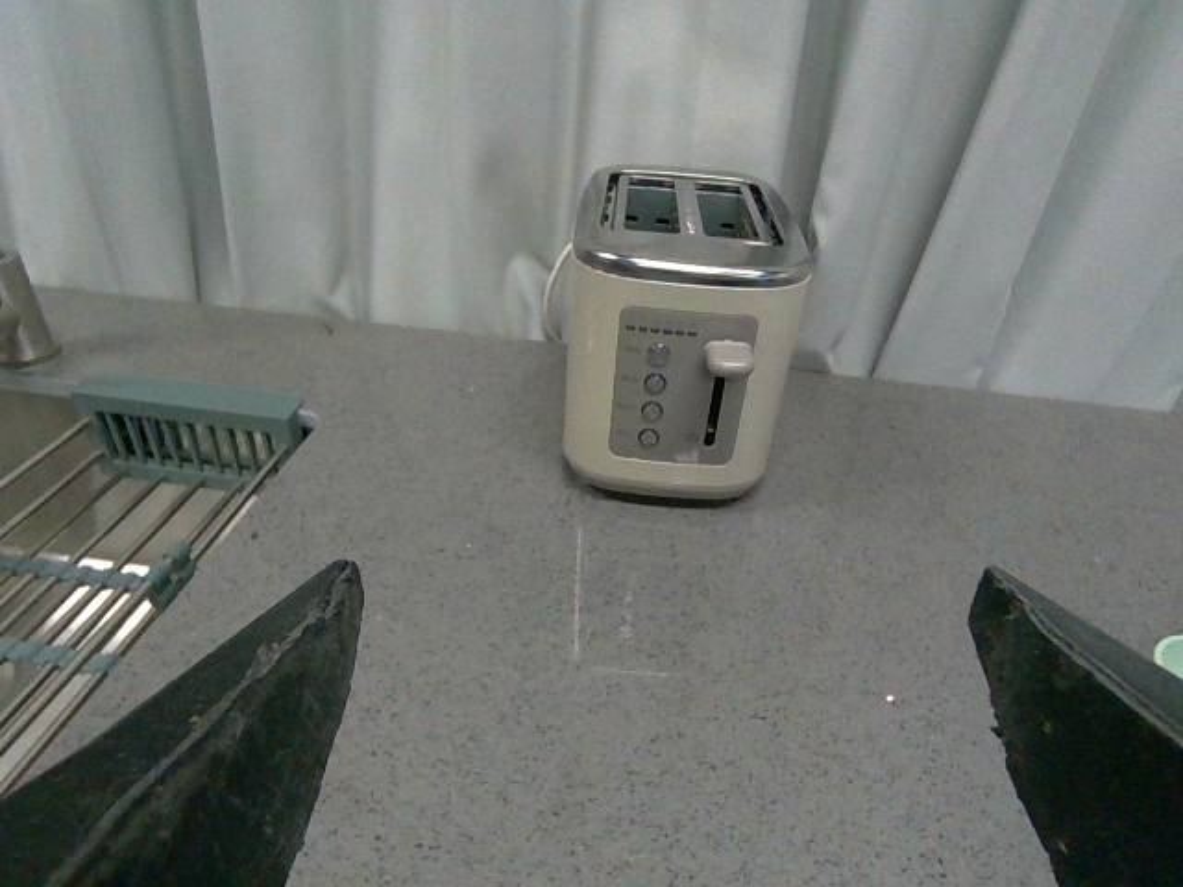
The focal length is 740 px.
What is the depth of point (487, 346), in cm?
74.1
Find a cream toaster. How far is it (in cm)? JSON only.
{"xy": [692, 272], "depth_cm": 43.2}
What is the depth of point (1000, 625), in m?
0.09
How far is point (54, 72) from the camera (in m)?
0.66
